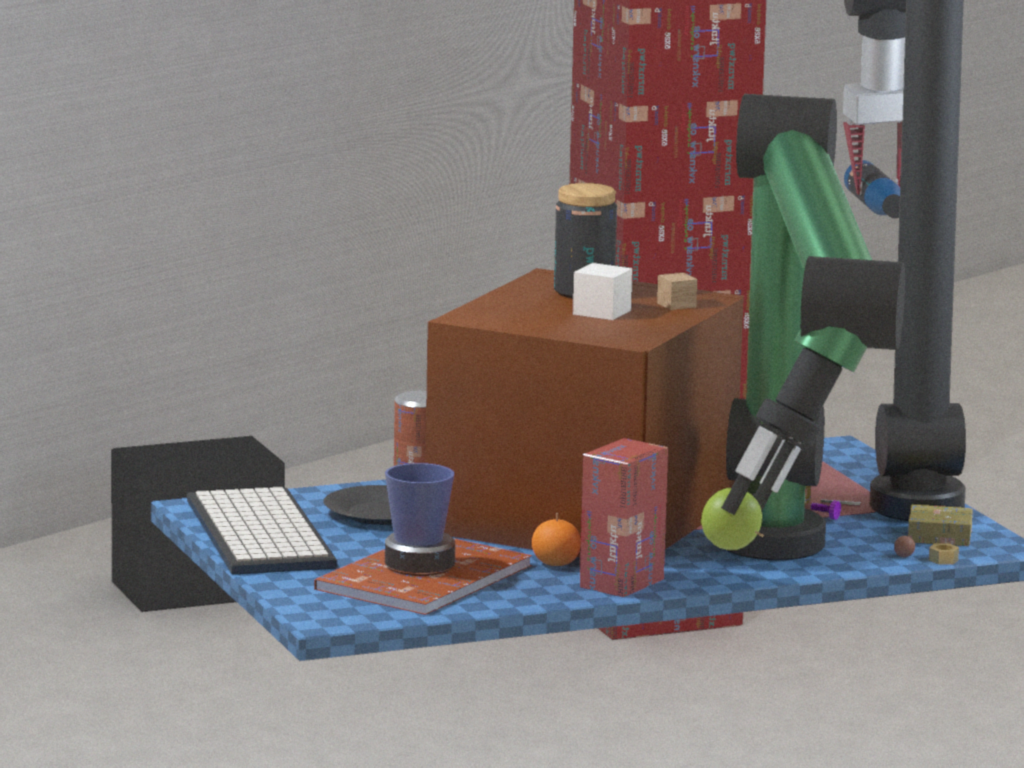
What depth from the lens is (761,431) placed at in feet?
15.985

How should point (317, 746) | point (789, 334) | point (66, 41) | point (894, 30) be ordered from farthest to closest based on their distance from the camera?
1. point (66, 41)
2. point (317, 746)
3. point (894, 30)
4. point (789, 334)

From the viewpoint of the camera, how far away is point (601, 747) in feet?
23.020

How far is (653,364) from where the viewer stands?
515.1 cm

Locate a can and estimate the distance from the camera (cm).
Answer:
(420,557), 509.3 cm

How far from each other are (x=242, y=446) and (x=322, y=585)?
105.35 inches

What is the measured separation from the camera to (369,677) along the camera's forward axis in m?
7.324

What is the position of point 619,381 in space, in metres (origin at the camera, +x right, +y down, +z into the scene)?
(0.130, -0.003, 5.148)

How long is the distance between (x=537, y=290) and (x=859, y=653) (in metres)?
2.252

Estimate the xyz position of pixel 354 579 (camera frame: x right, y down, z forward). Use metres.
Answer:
(-0.188, 0.233, 5.086)

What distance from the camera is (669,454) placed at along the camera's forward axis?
5.237 m

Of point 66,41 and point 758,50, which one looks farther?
point 66,41

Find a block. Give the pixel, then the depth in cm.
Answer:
(602, 291), 526.9 cm

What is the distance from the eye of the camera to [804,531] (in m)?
5.239

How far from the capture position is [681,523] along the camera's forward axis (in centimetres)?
530.4

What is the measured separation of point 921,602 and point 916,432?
2.435 m

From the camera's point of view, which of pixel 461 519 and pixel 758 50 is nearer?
pixel 461 519

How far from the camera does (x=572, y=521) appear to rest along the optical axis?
205.52 inches

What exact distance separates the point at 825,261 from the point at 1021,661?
270.4cm
